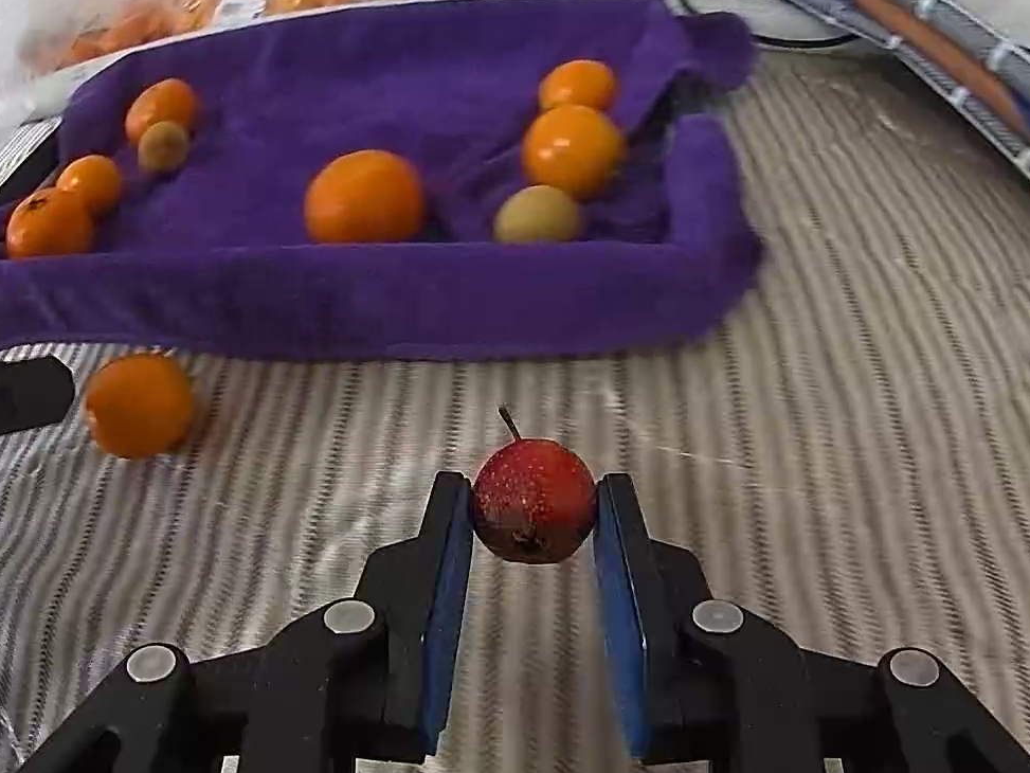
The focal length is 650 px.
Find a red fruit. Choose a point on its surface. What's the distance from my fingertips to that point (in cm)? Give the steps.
Where the fingertips would meet: at (538, 506), depth ≈ 12.9 cm
Red fruit: at (534, 492), depth ≈ 10.7 cm
Forward = object depth − fingertip depth = 10.7 − 12.9 = -2.2 cm
Right of the fingertips ≈ -0.1 cm
Down from the fingertips ≈ -0.9 cm
Total distance = √(forward² + right² + down²) = √((-2.2)² + (-0.1)² + (-0.9)²) = 2.4 cm
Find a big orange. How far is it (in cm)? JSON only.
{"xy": [570, 148], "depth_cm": 20.9}
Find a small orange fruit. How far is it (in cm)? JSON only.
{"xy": [369, 196], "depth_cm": 20.4}
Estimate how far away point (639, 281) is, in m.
0.166
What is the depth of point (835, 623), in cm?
12.9
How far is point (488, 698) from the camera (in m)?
0.125
